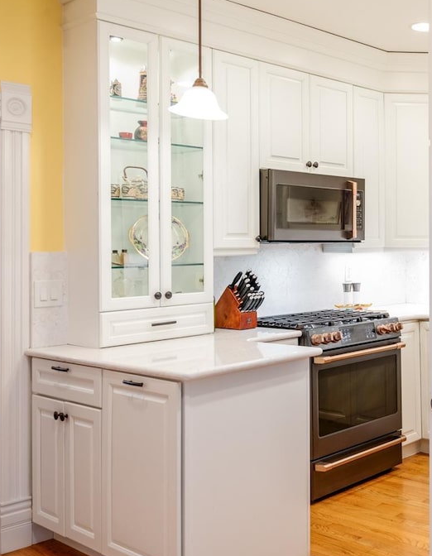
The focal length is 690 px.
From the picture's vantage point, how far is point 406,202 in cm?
472

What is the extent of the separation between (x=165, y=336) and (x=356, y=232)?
1583 mm

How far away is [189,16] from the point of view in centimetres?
338

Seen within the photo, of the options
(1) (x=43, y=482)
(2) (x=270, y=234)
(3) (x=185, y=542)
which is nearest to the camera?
(3) (x=185, y=542)

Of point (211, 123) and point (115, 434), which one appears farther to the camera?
point (211, 123)

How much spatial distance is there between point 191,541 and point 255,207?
1872 mm

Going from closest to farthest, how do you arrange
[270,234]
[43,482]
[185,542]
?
[185,542], [43,482], [270,234]

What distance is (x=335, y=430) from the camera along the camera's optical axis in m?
3.70

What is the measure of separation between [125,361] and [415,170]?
2.83m

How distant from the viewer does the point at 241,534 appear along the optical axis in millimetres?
2686

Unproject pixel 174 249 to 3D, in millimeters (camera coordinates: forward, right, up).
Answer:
(3374, -204, 139)

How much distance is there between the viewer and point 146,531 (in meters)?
2.59

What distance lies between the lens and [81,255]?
3168mm

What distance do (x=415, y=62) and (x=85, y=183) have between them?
2.64 m

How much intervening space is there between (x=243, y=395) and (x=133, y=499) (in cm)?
57

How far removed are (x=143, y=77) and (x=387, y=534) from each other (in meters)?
2.40

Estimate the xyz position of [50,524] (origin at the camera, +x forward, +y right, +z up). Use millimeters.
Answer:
(3020, -715, -1070)

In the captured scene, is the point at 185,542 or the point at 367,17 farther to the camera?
the point at 367,17

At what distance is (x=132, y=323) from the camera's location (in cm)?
319

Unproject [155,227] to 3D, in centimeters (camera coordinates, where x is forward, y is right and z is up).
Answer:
(326, -29, 24)

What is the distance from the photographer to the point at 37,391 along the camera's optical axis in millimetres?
3096

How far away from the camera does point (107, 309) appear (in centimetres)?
310

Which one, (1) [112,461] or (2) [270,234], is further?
(2) [270,234]
